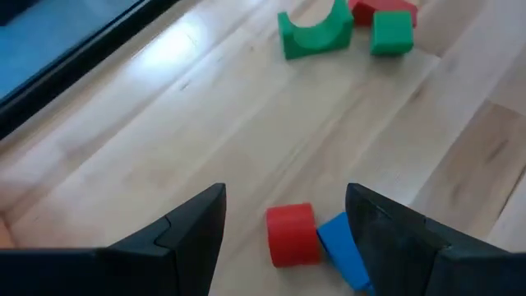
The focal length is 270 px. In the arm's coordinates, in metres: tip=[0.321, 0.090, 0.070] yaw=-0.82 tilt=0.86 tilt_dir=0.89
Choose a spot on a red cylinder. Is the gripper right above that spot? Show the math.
Red cylinder: at (289, 235)
Going straight down, the gripper lands at: (297, 228)
Error right in the image ~ -0.005 m
Error up in the image ~ -0.004 m
Image right, in the arm's axes = (cos(yaw), sin(yaw)) = (cos(-0.82), sin(-0.82)) = (0.682, -0.731)
Image up, in the arm's axes = (-sin(yaw), cos(yaw)) = (0.731, 0.682)
Move = error right * image right + error up * image up = -0.005 * (0.682, -0.731) + (-0.004) * (0.731, 0.682) = (-0.006, 0.001) m
Goal = tip + move = (0.321, 0.090) + (-0.006, 0.001) = (0.315, 0.091) m
Distance to move = sqrt((-0.006)**2 + 0.001**2) = 0.006 m
Lined up (within 0.02 m)? 0.006 < 0.02, so yes
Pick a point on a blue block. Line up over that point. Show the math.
Blue block: at (343, 248)
Going straight down, the gripper lands at: (297, 228)
Error right in the image ~ 0.026 m
Error up in the image ~ -0.012 m
Image right, in the arm's axes = (cos(yaw), sin(yaw)) = (cos(-0.82), sin(-0.82)) = (0.682, -0.731)
Image up, in the arm's axes = (-sin(yaw), cos(yaw)) = (0.731, 0.682)
Move = error right * image right + error up * image up = 0.026 * (0.682, -0.731) + (-0.012) * (0.731, 0.682) = (0.009, -0.027) m
Goal = tip + move = (0.321, 0.090) + (0.009, -0.027) = (0.330, 0.063) m
Distance to move = sqrt(0.009**2 + (-0.027)**2) = 0.028 m
Lined up already (within 0.02 m)? 0.028 >= 0.02, so no
